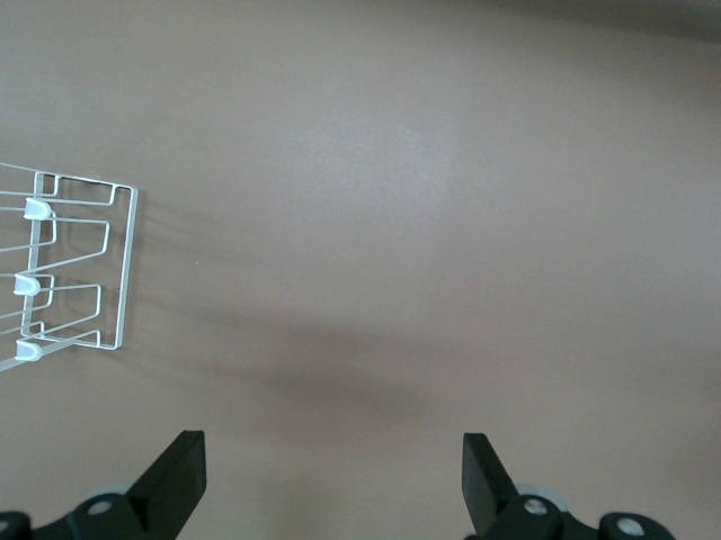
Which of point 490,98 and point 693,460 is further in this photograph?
point 693,460

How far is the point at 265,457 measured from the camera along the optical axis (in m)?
0.627

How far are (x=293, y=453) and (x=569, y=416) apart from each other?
39.7cm

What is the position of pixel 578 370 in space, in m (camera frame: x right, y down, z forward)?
(0.300, 0.134, 0.608)

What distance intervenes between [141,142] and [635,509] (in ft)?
2.827

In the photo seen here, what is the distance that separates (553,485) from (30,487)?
76.2cm

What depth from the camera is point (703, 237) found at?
58.6 cm

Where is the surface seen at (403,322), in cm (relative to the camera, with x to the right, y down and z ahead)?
(5.5, 6.6, 60.4)

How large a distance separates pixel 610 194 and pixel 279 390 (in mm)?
526

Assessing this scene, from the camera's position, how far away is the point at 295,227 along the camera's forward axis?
1.941 ft

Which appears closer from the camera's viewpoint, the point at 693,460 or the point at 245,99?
the point at 245,99

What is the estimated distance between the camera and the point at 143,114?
1.893 ft

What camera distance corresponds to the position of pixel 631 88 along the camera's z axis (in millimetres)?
567

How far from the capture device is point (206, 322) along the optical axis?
60.7cm

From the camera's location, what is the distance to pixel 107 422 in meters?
0.624

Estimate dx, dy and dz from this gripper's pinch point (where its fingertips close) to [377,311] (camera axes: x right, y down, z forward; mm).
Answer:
(29, -12, 438)

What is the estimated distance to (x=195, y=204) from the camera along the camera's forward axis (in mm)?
589

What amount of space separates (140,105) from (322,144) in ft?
0.815

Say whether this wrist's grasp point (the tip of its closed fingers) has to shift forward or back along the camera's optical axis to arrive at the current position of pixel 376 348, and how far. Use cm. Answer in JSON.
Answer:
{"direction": "forward", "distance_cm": 44.4}

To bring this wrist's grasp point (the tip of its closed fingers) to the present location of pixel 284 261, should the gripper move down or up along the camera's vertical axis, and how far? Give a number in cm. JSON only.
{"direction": "up", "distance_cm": 8.0}

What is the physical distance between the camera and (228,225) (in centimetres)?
59.2

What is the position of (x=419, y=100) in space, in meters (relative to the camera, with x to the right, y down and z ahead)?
(0.073, -0.229, 0.572)

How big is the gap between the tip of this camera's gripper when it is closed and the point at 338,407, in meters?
0.471

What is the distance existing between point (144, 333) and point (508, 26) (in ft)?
2.103
